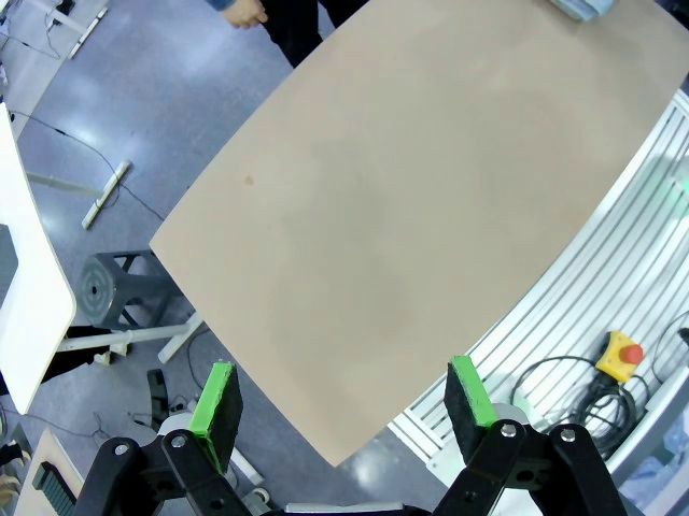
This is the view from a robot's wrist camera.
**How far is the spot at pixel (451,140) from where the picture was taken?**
628 millimeters

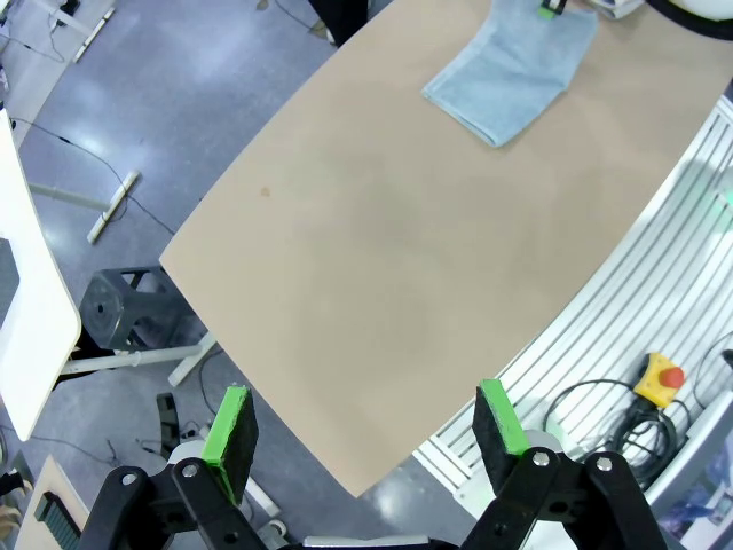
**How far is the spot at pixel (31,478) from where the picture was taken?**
2114 millimeters

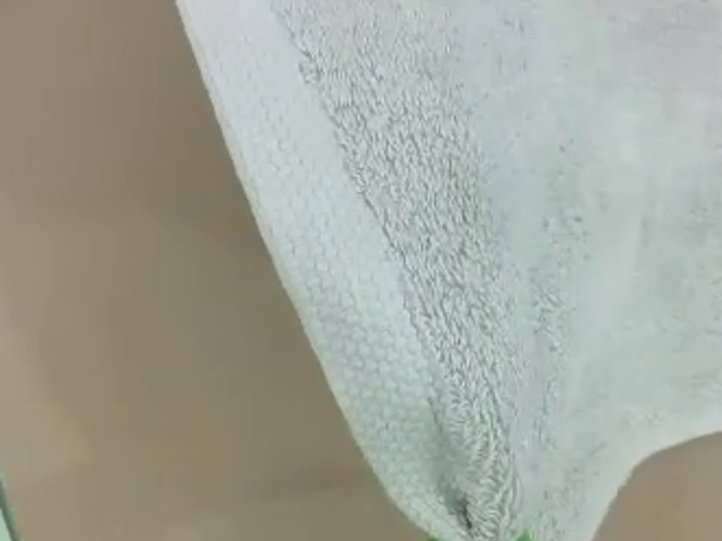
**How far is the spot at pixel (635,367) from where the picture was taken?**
237 millimeters

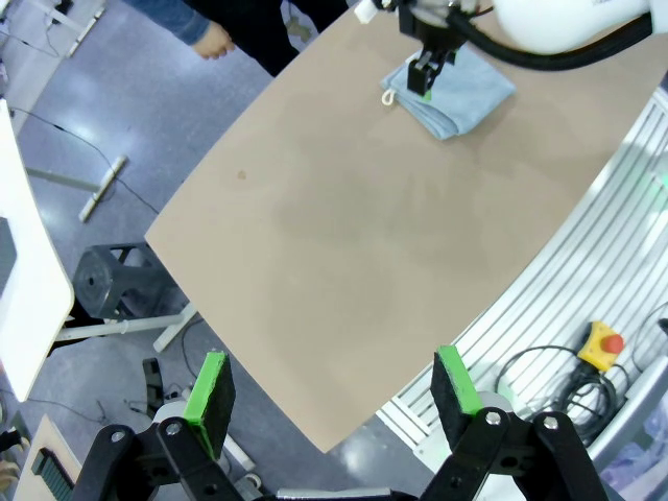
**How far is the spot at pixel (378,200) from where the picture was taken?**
649 millimeters

